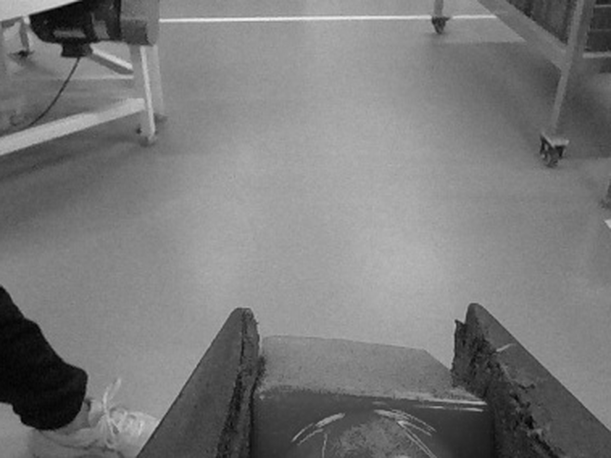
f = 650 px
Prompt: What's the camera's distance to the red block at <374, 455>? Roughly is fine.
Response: The depth is 7 cm.

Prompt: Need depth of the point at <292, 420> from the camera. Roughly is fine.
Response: The camera is 8 cm from the point at <292, 420>.

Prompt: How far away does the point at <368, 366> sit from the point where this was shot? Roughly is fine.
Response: The camera is 9 cm from the point at <368, 366>.

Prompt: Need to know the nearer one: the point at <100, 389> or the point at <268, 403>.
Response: The point at <268, 403>, by the look of it.

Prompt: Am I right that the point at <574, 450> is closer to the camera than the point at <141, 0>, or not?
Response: Yes.

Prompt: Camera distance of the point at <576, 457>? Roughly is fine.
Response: 7 cm from the camera.

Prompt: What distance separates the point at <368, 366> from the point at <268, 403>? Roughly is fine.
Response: 2 cm or so.

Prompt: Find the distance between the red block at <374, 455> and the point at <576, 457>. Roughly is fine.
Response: About 2 cm, straight-line.

